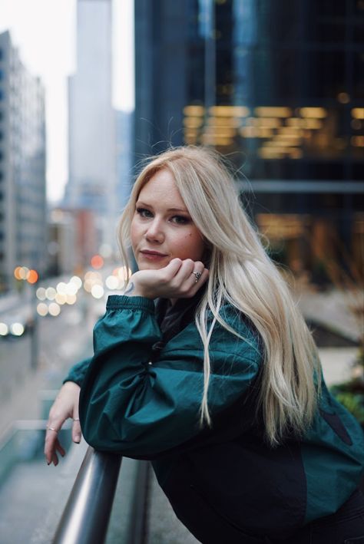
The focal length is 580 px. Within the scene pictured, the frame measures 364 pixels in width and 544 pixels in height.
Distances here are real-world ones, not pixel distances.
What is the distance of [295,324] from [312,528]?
59 centimetres

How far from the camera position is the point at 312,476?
1.64 meters

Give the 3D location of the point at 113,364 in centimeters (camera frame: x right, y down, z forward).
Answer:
(-19, 25, 157)

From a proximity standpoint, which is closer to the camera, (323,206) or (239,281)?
(239,281)

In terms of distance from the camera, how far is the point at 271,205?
79.8 feet

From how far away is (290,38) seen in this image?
23.9 m

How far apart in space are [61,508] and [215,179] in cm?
273

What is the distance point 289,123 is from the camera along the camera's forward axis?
80.3 ft

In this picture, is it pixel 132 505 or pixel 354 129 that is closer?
pixel 132 505

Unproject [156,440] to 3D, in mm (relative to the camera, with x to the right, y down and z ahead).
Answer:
(-67, 437, 1514)

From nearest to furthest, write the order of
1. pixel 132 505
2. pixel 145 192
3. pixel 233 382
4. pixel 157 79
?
pixel 233 382 < pixel 145 192 < pixel 132 505 < pixel 157 79

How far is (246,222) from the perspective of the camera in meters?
1.88

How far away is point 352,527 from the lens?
1.74m

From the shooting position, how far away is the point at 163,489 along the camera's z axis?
179 centimetres

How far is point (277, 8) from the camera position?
2364cm

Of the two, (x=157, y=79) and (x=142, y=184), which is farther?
(x=157, y=79)

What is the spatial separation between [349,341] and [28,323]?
4232 centimetres

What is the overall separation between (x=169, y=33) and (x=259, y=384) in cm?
2418

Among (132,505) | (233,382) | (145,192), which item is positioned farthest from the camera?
(132,505)

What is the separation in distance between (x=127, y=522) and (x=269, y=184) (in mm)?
22594

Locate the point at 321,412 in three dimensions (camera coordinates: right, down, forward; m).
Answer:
(0.45, 0.45, 1.87)

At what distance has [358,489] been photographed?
1.87m

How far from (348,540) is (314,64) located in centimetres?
2477
